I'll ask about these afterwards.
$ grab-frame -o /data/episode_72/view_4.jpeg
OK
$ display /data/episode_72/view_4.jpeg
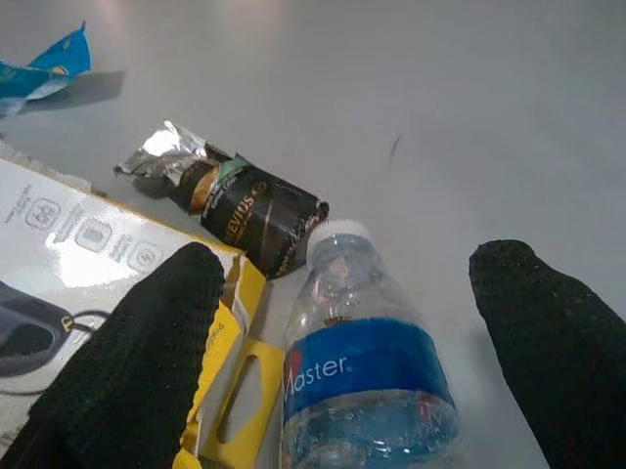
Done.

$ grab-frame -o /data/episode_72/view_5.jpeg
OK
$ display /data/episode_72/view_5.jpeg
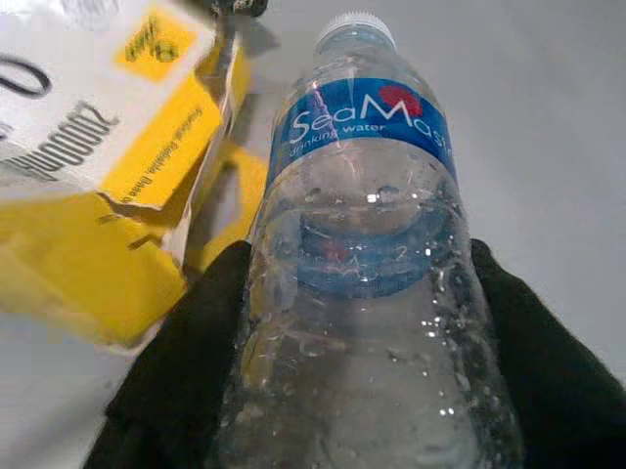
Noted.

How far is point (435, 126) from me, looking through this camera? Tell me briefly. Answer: About 10.5 cm.
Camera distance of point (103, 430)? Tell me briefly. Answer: 6.3 cm from the camera.
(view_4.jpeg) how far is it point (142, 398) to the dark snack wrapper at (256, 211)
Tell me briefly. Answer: The distance is about 12.9 cm.
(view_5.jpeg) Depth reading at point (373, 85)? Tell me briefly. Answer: 10.4 cm from the camera.
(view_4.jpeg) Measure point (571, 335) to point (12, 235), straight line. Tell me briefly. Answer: It's about 18.0 cm.
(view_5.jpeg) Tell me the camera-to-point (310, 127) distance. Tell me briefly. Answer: It's about 10.1 cm away.
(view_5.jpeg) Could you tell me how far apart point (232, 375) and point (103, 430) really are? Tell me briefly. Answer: They're about 2.2 cm apart.
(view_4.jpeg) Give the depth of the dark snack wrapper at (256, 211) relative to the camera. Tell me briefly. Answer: Approximately 18.6 cm.
